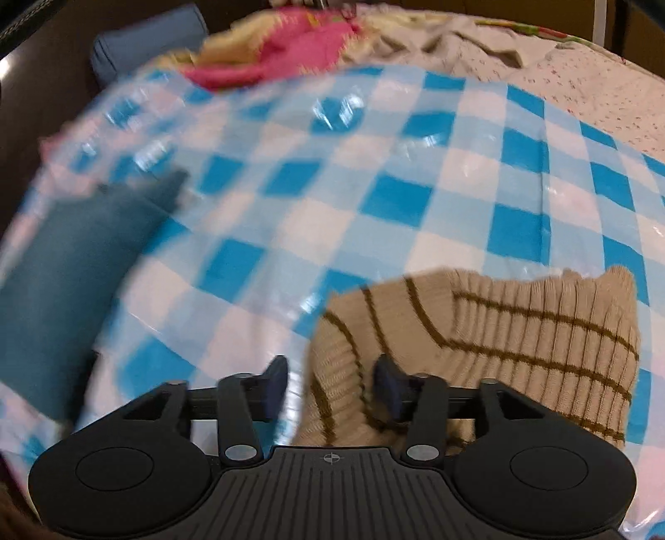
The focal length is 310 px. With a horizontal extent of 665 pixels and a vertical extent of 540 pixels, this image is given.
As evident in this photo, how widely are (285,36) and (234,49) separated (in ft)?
0.377

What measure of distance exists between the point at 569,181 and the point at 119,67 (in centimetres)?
89.7

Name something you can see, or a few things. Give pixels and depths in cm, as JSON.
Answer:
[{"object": "blue-and-white checked sheet", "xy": [399, 195], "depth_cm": 25.8}]

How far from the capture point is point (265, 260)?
0.805ft

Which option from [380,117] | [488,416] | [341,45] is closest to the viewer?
[488,416]

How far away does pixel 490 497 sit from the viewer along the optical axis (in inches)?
1.66

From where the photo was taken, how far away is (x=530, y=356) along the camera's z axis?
0.132 m

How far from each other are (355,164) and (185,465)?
0.288 m

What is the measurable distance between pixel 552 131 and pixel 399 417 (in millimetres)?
365

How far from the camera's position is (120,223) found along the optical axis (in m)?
0.256

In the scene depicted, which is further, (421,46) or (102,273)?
(421,46)

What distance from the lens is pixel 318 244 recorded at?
0.243 m

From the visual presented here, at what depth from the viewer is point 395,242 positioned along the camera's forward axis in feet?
0.768

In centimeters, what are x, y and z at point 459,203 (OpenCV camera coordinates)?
(10.8, -7.3, 24.4)

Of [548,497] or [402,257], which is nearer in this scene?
[548,497]

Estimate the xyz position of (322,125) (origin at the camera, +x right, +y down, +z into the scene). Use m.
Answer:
(-0.014, -0.195, 0.334)

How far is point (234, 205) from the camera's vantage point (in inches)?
11.70

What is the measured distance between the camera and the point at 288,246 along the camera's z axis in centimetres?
24.8
